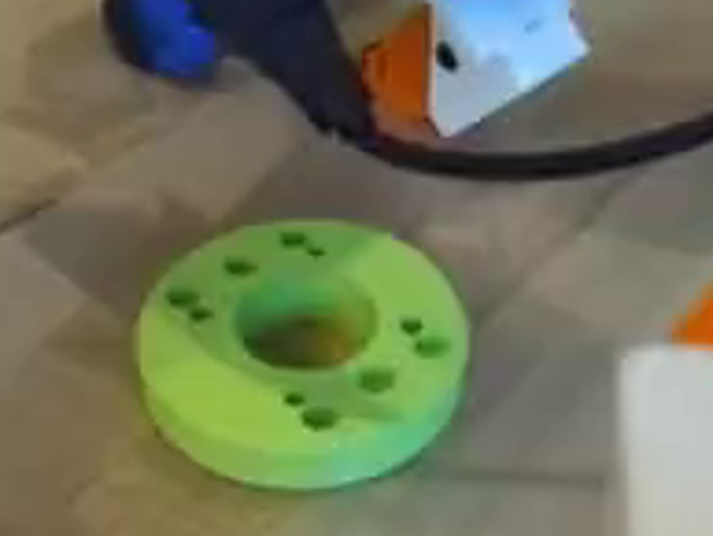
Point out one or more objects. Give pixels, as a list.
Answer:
- screwdriver (160, 20)

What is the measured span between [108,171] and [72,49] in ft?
0.243

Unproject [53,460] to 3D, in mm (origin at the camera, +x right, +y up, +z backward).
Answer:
(-76, -48, -364)

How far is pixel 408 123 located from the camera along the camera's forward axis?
463 millimetres

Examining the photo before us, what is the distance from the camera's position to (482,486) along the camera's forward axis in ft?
1.179

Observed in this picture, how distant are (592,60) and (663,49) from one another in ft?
0.102

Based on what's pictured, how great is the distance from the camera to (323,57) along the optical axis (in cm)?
31.2

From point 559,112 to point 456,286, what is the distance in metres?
0.102

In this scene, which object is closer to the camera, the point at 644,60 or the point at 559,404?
the point at 559,404

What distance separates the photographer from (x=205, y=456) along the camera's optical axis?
13.97 inches

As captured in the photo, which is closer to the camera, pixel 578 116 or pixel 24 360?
pixel 24 360

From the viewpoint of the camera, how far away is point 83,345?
0.395 metres

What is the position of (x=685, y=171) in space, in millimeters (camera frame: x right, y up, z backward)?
(116, 34, -461)

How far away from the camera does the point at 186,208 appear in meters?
0.440

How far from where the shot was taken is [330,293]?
391 millimetres

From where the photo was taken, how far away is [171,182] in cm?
44.9

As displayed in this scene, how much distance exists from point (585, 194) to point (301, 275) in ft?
0.375

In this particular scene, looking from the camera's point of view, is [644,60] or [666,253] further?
[644,60]
